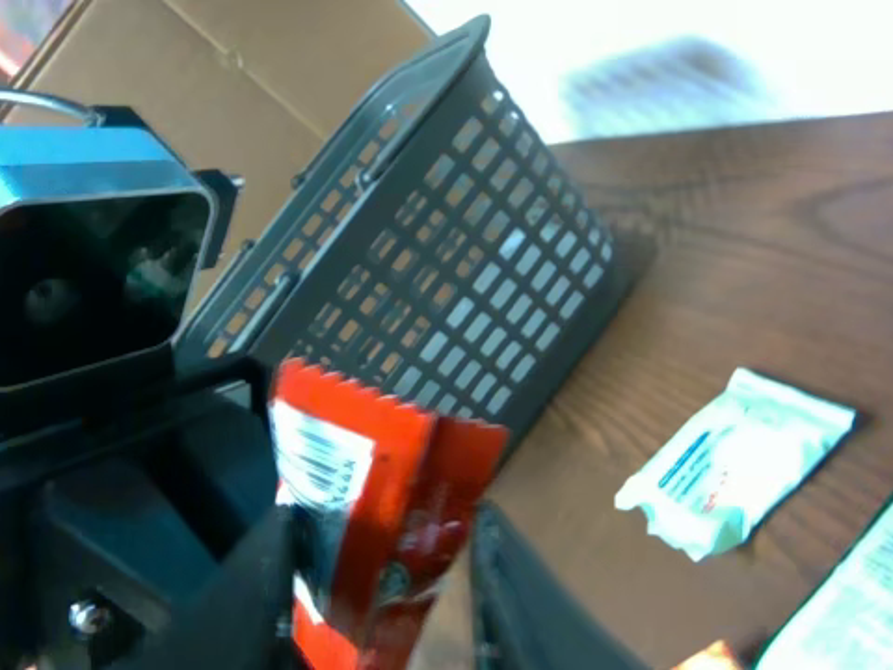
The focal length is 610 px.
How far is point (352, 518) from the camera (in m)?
0.087
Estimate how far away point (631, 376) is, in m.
0.512
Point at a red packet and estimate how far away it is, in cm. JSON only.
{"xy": [386, 466], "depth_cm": 8.3}
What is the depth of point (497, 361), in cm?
52.9
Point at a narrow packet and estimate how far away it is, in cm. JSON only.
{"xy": [748, 445], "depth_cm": 36.7}
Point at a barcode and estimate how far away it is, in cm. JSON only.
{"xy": [324, 453], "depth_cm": 8.9}
